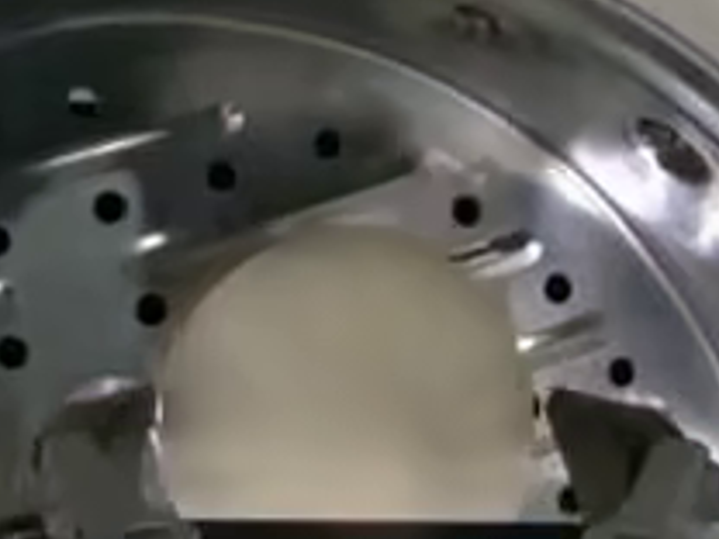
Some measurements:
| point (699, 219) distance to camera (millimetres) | 243 |
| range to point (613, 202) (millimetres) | 253 |
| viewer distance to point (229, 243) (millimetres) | 244 |
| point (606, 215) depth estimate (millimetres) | 261 |
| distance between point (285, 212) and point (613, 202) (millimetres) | 72 |
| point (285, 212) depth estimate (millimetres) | 248 |
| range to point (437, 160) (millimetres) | 263 |
